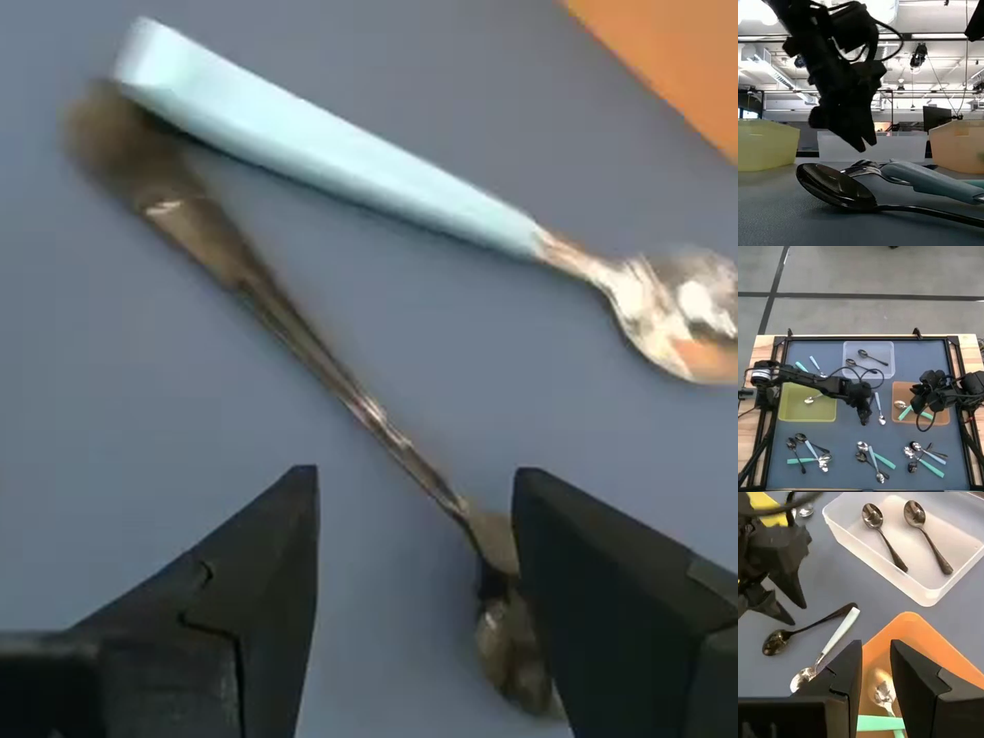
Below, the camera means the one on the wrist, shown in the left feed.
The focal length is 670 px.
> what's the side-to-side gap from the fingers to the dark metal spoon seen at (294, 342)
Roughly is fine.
2 cm left, roughly.
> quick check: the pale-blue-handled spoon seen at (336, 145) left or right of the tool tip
Left, judging by the image.
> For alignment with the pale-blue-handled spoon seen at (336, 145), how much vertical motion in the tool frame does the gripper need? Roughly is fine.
Move 5 cm up.
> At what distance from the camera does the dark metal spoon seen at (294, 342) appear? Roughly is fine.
It's about 13 cm away.
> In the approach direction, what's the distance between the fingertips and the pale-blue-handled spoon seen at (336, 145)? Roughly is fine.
4 cm forward.
